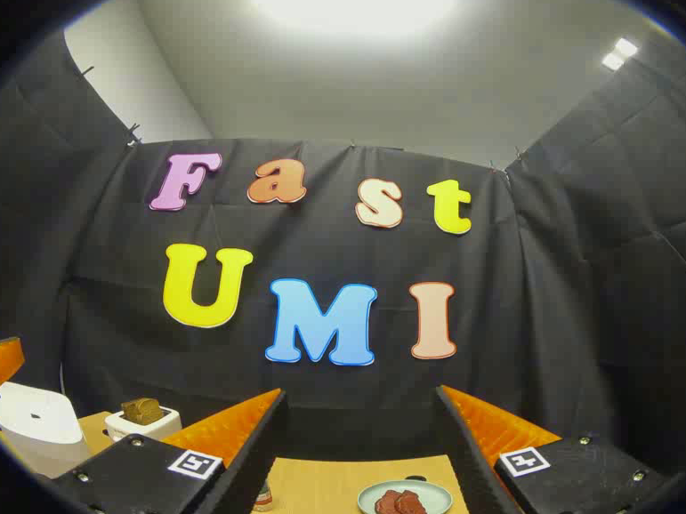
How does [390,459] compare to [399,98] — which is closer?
[390,459]

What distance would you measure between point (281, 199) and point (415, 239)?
1.764ft

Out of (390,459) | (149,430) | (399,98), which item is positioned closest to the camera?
(149,430)

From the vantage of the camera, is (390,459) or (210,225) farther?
(210,225)

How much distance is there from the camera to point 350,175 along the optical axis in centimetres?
117.8

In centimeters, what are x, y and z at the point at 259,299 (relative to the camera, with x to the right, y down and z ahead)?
(-27.8, 15.6, 91.6)

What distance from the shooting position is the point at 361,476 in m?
0.530

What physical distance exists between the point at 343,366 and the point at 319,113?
104.57 inches

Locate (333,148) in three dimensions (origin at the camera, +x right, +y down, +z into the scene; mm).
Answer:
(-50, -567, 1235)

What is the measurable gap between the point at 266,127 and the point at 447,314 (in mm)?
2870

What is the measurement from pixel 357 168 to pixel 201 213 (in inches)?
26.82

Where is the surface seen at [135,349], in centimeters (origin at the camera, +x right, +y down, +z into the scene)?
(-75.5, 35.8, 77.9)

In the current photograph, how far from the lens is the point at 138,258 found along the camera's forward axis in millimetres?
894

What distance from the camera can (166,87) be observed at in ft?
6.186

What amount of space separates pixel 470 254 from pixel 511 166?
68.3 centimetres

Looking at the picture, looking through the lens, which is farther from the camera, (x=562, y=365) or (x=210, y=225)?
(x=210, y=225)

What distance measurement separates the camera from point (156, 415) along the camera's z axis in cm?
47.4

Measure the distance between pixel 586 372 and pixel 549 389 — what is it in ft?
0.468

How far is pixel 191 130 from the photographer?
8.301 feet

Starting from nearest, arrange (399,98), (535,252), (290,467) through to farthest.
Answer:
(290,467)
(535,252)
(399,98)

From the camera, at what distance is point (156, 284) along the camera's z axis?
874 mm

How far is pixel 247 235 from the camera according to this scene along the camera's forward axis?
100.1cm

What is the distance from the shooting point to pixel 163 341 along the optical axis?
810mm
